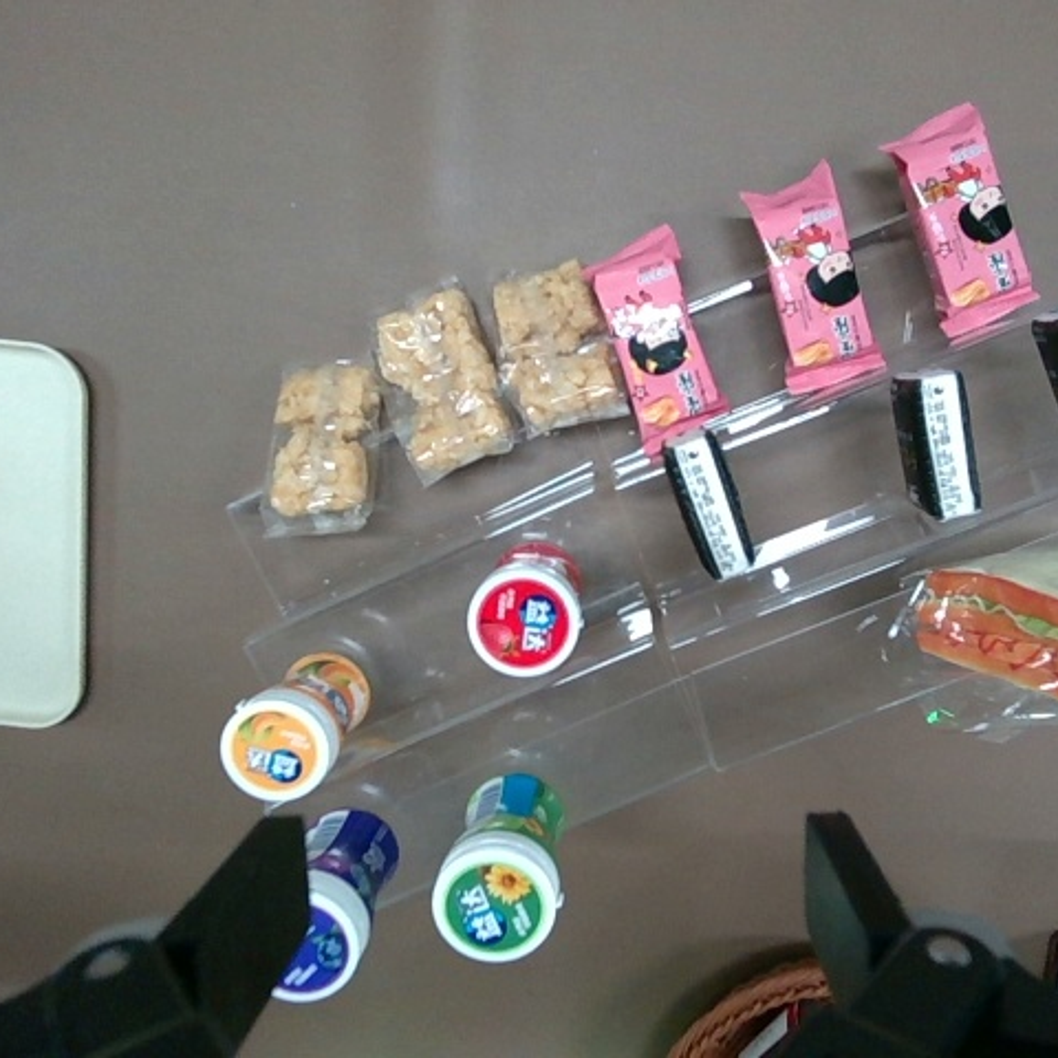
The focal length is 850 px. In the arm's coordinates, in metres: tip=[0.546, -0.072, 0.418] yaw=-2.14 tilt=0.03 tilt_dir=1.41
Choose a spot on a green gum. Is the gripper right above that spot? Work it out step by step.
Green gum: pixel (492, 902)
Where the gripper would land: (622, 522)
Error right in the picture ≈ -0.053 m
Error up in the picture ≈ -0.137 m
Picture right, in the arm's axes = (cos(yaw), sin(yaw)) = (cos(-2.14), sin(-2.14)) = (-0.539, -0.842)
Picture up, in the arm's axes = (-sin(yaw), cos(yaw)) = (0.842, -0.539)
Move = error right × picture right + error up × picture up = -0.053 × (-0.539, -0.842) + (-0.137) × (0.842, -0.539) = (-0.087, 0.118) m
Target = tip + move = (0.546, -0.072) + (-0.087, 0.118) = (0.459, 0.046) m
Distance to move = √((-0.087)² + 0.118²) = 0.147 m
Lined up (within 0.02 m)? 0.147 ≥ 0.02, so no
